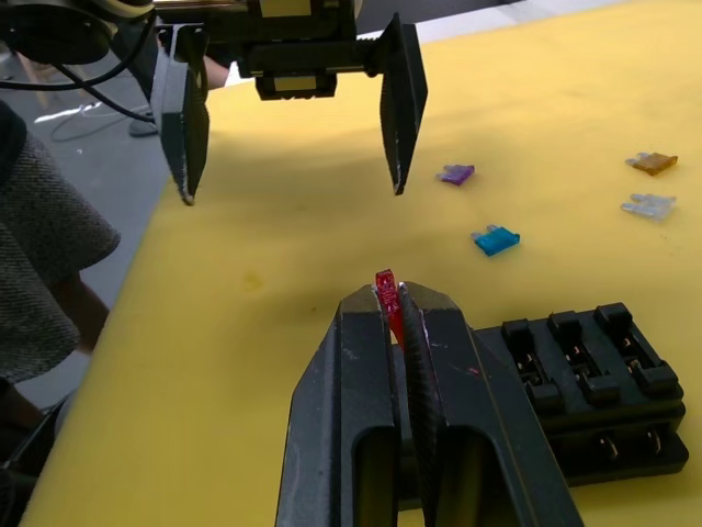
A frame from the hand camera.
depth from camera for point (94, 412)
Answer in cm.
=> 19.8cm.
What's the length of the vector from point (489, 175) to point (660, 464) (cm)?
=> 19.0cm.
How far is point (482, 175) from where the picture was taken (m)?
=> 0.281m.
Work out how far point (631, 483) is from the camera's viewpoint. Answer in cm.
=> 13.7cm.
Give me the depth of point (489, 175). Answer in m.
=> 0.280m.
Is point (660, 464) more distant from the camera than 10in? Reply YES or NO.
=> NO.
